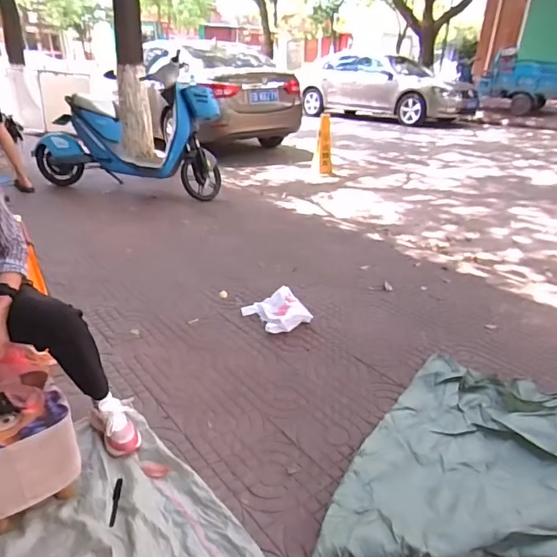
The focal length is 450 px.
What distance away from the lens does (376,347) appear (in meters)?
1.712

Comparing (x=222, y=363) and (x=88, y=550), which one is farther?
(x=222, y=363)

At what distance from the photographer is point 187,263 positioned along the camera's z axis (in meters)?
2.329

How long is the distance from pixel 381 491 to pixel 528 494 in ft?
1.252

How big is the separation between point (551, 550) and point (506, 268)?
196.4cm

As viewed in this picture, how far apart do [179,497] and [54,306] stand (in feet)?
1.819

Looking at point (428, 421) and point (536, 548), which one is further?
point (428, 421)

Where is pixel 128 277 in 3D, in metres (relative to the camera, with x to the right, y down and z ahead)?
(-0.718, 0.001, 2.171)

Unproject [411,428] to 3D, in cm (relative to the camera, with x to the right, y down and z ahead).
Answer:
(38.0, 43.1, 126.5)

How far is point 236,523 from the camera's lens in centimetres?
99.2

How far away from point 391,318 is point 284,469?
0.929m

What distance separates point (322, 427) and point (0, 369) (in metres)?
0.890

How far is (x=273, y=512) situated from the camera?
1045mm

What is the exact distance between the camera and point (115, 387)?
1.414 m

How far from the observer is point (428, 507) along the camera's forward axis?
39.39 inches

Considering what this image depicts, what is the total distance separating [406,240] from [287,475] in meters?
2.029

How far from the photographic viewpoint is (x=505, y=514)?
93.7 cm

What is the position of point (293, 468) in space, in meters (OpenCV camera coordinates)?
(0.039, 0.504, 1.162)

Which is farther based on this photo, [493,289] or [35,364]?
[493,289]

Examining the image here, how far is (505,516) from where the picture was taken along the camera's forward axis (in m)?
0.932

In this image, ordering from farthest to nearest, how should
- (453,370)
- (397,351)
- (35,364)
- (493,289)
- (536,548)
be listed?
(493,289), (397,351), (453,370), (35,364), (536,548)

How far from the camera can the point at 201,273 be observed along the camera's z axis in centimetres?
222.6

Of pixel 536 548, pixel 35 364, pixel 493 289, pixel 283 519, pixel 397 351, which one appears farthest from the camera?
pixel 493 289
